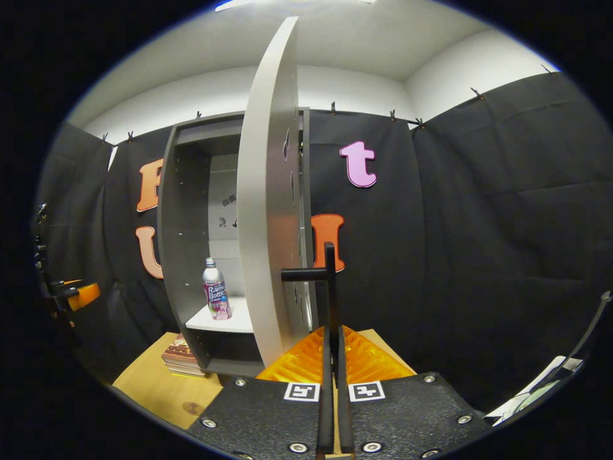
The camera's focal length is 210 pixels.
Query: Estimate the distance that separates the bottle at (216, 291) and the spot at pixel (234, 253). [m] Number only.
Result: 0.243
Query: Distance, the spot at pixel (306, 197) to the spot at pixel (210, 139) (m)? Number only.
Result: 0.344
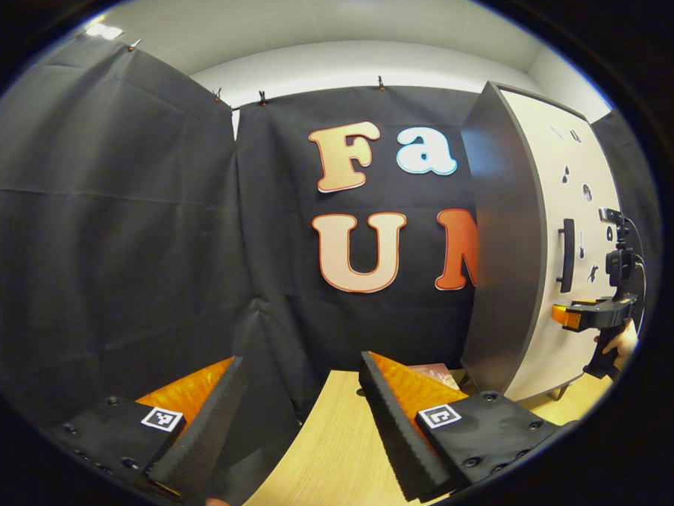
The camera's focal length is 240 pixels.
Query: Estimate the distance that separates the cabinet at (499, 240) and the black cloth wall at (107, 240). [m] Number only.
Result: 0.875
Query: Distance, the reddish-brown coaster at (435, 372) to the spot at pixel (413, 211) (m)? Number only.
Result: 0.593
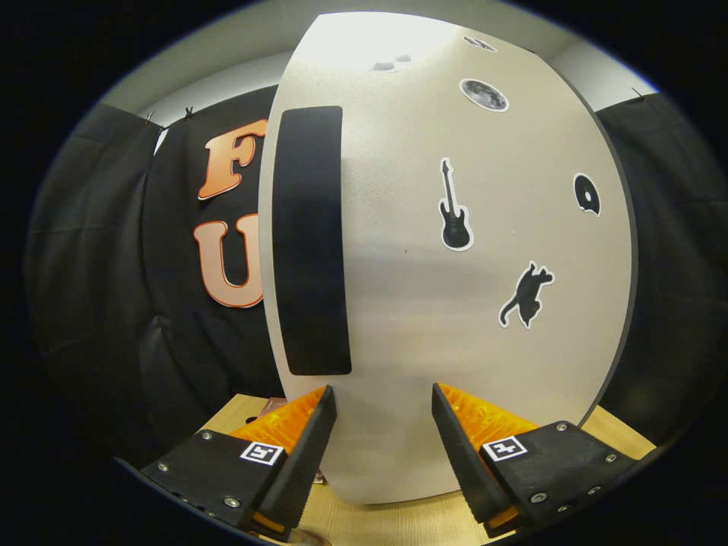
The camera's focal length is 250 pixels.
Query: Estimate the distance that separates the cat at (527, 294) and the spot at pixel (365, 409). [m] Number only.
Result: 0.154
Query: Distance, the door at (460, 318) to the guitar at (454, 208) (m)? Number only.
Result: 0.082
